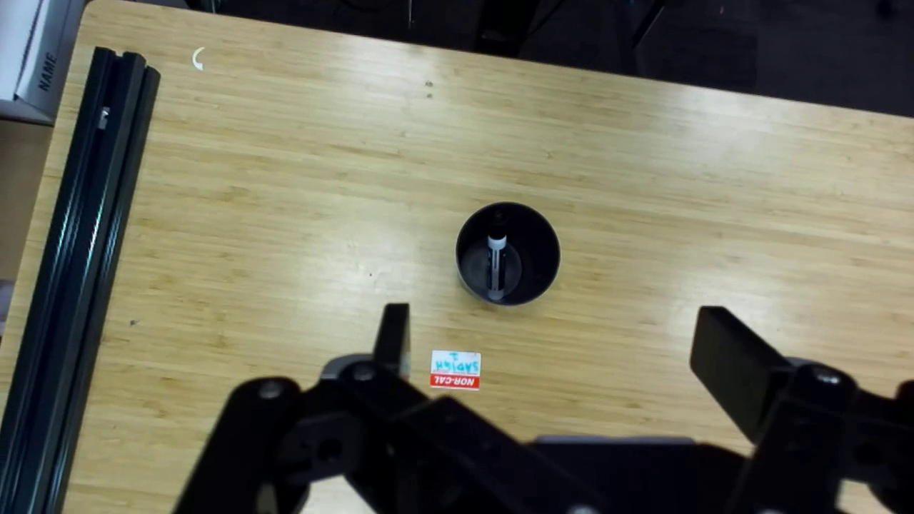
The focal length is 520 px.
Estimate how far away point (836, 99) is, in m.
1.443
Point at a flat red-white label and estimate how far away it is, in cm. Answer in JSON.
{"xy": [455, 370], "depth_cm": 54.7}
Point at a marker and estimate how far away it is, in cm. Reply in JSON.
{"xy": [495, 268], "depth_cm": 50.2}
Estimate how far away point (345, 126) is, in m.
0.571
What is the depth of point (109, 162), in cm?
52.0
